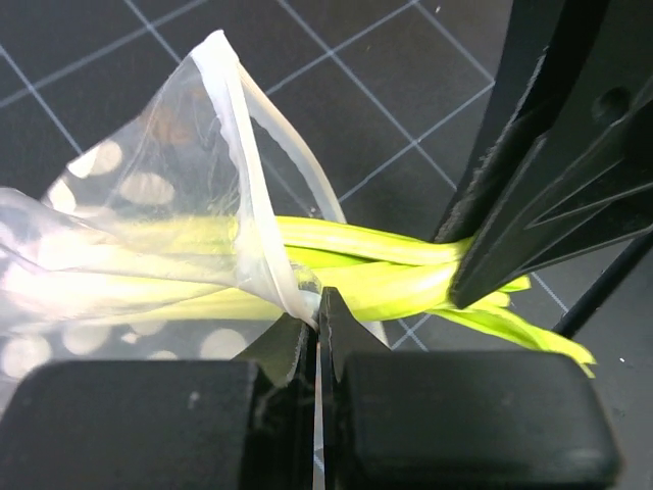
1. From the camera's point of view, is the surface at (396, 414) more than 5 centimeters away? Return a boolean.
False
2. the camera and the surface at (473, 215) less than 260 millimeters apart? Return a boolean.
True
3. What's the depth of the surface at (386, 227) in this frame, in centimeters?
Roughly 30.6 centimeters
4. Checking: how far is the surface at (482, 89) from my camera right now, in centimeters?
Roughly 35.3 centimeters
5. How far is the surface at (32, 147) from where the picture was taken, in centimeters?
Roughly 29.0 centimeters
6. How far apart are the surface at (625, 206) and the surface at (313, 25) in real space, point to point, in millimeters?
Roughly 299 millimeters
